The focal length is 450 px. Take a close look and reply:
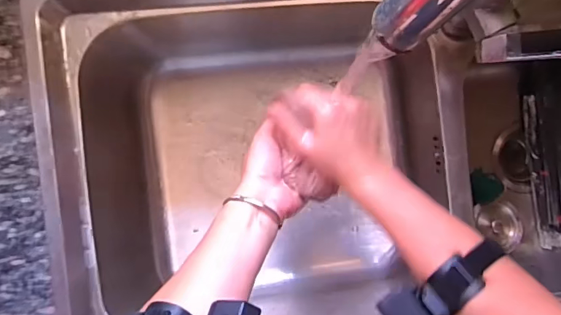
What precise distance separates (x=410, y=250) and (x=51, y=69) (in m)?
0.407

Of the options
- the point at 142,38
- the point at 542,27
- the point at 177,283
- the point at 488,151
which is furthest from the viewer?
the point at 488,151

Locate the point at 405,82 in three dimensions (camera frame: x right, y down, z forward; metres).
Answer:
(0.183, -0.109, 0.635)

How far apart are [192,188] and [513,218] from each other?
0.486 meters

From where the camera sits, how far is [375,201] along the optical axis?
403 millimetres

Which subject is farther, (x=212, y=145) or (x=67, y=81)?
(x=212, y=145)

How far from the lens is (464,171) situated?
49.6 cm

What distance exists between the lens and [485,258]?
0.350 meters

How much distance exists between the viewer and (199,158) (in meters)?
0.693

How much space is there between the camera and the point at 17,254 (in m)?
0.502

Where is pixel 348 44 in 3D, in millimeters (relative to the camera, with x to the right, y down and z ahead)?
(100, -164, 644)

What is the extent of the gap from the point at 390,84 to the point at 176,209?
361 millimetres

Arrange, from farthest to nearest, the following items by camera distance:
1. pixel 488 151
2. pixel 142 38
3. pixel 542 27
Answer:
pixel 488 151
pixel 142 38
pixel 542 27

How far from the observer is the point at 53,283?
49.2 cm

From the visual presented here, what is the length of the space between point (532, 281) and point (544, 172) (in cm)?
35.6

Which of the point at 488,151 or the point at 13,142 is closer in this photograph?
the point at 13,142

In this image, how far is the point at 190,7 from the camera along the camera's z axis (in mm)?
523

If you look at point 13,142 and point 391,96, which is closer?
point 13,142

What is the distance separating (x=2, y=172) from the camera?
0.504 m

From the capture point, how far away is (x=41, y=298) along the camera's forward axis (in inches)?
19.70

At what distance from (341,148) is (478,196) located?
34.3 centimetres

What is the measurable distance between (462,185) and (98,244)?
413 mm

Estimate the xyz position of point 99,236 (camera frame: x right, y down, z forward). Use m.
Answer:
(-0.195, 0.088, 0.531)
